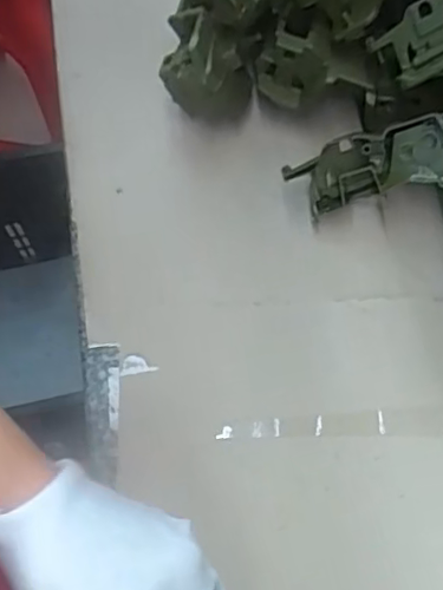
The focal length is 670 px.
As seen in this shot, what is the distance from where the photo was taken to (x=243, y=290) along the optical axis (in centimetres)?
58.3

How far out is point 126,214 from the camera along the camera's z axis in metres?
0.622

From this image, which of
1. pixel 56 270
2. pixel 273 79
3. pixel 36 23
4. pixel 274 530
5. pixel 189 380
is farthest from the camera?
pixel 56 270

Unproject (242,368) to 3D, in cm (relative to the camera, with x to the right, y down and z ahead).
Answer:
(1.8, 6.2, 55.7)

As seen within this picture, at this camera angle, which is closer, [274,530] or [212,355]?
[274,530]

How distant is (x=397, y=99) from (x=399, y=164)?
0.163 feet

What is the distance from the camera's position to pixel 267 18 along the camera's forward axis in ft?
1.890

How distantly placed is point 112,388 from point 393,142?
11.96 inches

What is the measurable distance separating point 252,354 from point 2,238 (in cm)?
86.5

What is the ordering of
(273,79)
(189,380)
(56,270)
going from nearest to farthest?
(189,380), (273,79), (56,270)

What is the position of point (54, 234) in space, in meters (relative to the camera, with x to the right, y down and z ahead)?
(-0.310, -0.108, 1.314)

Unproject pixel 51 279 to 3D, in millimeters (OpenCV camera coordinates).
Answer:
(-332, -26, 1359)

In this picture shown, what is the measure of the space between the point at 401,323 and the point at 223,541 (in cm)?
23.6

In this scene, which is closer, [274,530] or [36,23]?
[274,530]

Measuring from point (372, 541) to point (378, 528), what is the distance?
1.1 cm

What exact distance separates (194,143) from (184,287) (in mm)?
147

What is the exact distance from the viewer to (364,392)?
546 mm

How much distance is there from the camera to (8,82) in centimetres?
164.4

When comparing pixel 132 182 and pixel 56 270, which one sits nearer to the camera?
pixel 132 182

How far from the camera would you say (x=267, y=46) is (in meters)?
0.599

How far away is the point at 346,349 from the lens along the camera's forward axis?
56.1 cm

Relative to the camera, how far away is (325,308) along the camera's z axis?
57.5cm

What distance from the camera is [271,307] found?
57.7 centimetres
